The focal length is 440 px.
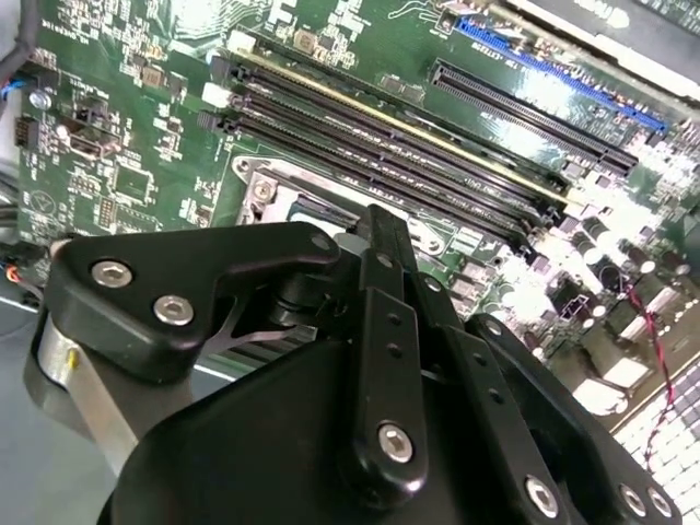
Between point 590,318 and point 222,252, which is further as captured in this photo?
point 590,318

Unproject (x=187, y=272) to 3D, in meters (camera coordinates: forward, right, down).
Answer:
(0.083, -0.031, 0.003)

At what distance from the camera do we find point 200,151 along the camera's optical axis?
19.1cm

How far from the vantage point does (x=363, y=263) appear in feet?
0.39

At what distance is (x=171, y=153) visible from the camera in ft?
0.63

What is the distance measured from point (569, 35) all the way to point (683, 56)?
1.05 inches

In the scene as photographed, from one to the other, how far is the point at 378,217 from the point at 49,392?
10.5 centimetres

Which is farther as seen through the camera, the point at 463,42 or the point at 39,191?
the point at 39,191

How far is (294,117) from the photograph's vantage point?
0.585ft

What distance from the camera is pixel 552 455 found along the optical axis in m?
0.10

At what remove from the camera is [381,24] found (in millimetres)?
162

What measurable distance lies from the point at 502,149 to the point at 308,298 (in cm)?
11.7

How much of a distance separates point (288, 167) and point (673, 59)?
5.38 inches

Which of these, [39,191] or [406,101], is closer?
[406,101]

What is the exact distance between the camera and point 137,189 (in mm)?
202

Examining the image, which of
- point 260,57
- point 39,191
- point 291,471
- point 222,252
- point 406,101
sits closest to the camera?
point 291,471

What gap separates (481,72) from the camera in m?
0.17

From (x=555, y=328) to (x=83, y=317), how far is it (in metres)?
0.22

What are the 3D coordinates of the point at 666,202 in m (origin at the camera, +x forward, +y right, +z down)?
(0.190, 0.141, -0.025)

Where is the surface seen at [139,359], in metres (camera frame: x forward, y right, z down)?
(0.070, -0.034, 0.016)

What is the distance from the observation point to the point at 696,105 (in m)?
0.11

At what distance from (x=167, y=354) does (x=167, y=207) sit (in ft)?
0.50

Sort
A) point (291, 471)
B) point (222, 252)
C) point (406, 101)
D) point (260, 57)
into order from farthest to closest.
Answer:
1. point (406, 101)
2. point (260, 57)
3. point (222, 252)
4. point (291, 471)
